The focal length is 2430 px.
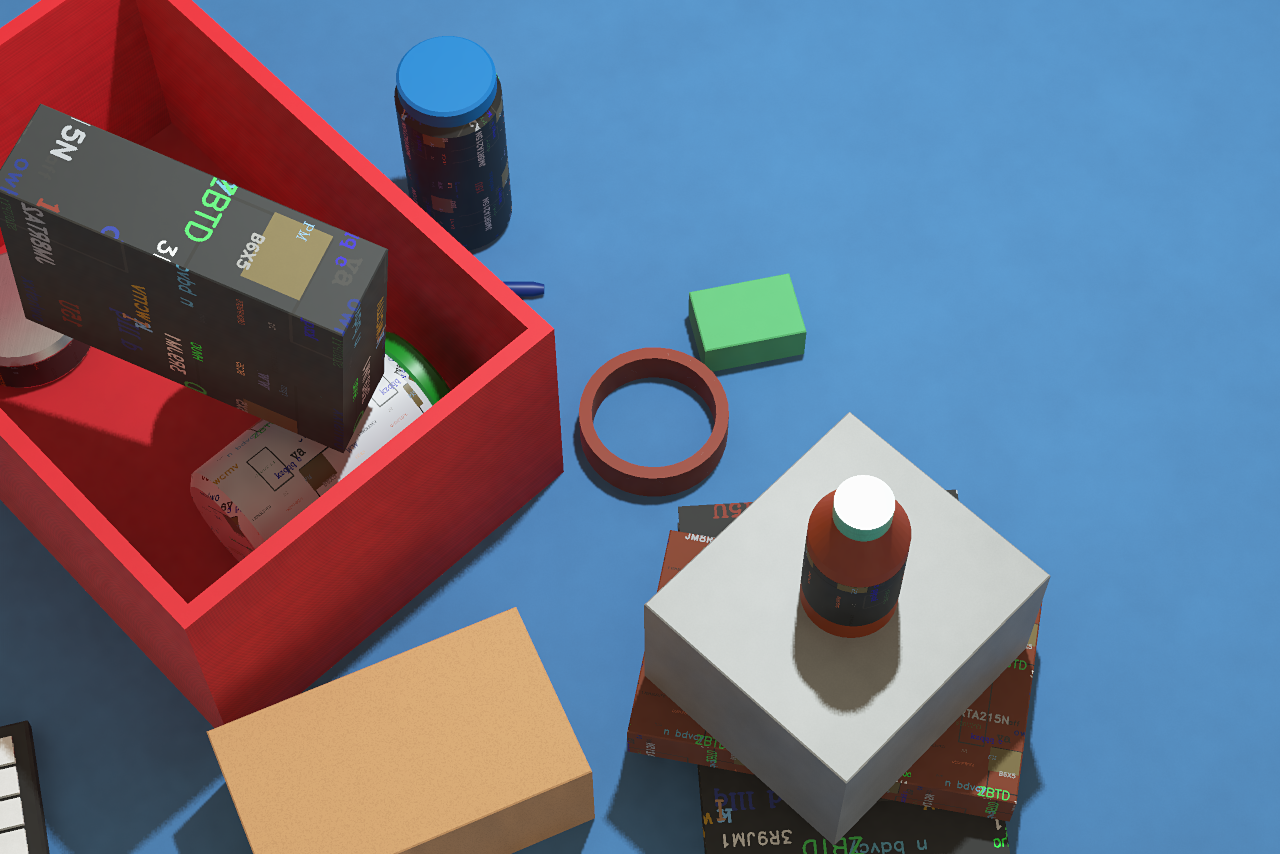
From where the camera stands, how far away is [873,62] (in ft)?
5.365

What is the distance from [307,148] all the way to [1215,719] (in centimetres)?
62.6

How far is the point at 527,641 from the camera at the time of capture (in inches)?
53.18

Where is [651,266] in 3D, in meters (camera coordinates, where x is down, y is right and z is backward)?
(-0.103, 0.007, -1.558)

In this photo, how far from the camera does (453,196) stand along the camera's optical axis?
1.503 m

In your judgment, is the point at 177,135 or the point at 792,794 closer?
the point at 792,794

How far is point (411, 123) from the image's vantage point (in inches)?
57.16

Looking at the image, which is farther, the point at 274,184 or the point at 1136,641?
the point at 274,184

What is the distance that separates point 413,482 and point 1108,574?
0.425m

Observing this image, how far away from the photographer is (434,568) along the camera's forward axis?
1440 mm

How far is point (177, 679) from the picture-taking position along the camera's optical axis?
1394mm

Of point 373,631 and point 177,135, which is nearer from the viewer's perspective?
point 373,631

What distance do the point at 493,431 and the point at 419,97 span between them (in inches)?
8.45

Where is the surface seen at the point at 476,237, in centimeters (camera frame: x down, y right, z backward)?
(-12.1, -10.4, -154.7)

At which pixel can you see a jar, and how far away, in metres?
(455, 138), 1.450 metres

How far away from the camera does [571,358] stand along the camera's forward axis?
152.6 cm

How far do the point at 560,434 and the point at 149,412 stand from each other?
0.264 m

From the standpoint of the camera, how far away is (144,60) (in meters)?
1.543
